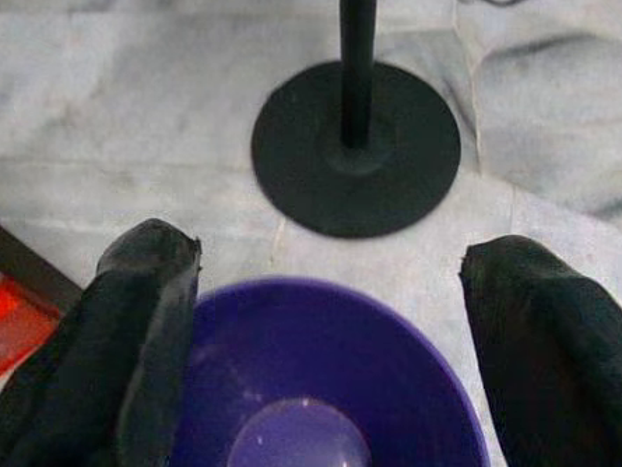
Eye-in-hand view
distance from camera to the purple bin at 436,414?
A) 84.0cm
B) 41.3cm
B
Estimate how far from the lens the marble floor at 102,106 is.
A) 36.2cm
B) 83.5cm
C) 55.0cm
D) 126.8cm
B
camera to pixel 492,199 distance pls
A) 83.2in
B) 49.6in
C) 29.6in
C
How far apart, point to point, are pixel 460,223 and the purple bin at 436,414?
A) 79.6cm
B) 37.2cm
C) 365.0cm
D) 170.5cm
B
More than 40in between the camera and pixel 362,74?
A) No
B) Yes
A
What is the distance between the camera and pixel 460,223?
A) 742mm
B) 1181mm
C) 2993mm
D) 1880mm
A
